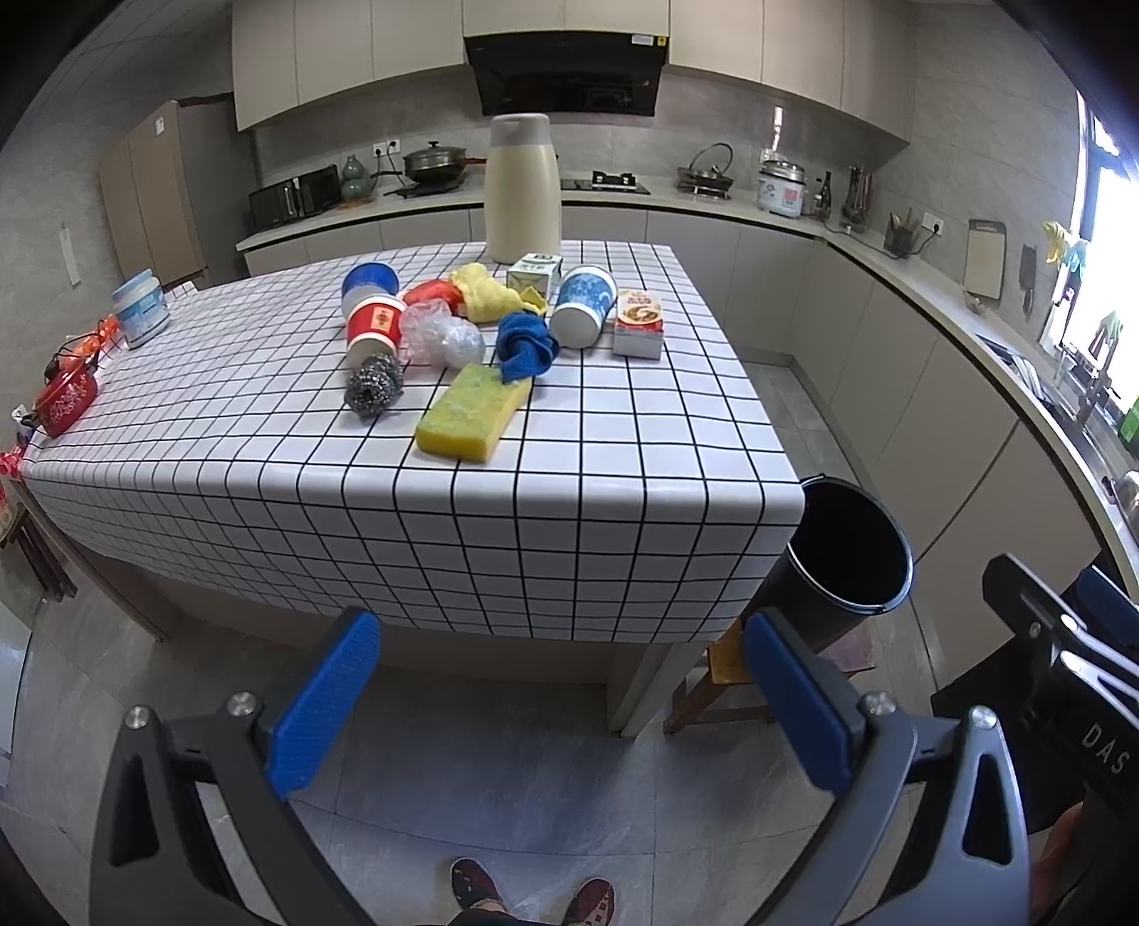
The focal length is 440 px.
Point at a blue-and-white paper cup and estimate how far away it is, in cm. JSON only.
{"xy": [585, 305], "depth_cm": 41.2}
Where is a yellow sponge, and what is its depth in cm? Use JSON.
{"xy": [473, 418], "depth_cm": 32.6}
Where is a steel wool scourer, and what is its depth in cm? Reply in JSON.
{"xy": [375, 383], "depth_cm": 34.8}
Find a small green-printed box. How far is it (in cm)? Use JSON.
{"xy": [533, 274], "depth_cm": 49.1}
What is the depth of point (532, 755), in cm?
90.3
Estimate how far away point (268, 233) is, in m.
1.676
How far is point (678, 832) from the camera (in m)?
0.748
